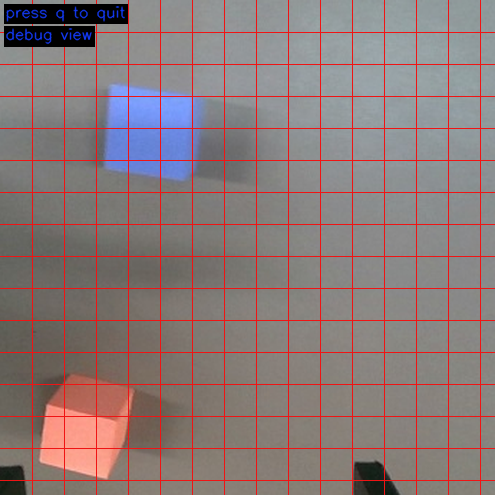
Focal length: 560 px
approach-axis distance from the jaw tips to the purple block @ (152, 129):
0.248 meters
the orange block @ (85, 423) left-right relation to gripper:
Left
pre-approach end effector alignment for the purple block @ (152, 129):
Left: 0.040 meters, up: 0.133 meters
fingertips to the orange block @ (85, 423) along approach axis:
0.299 meters
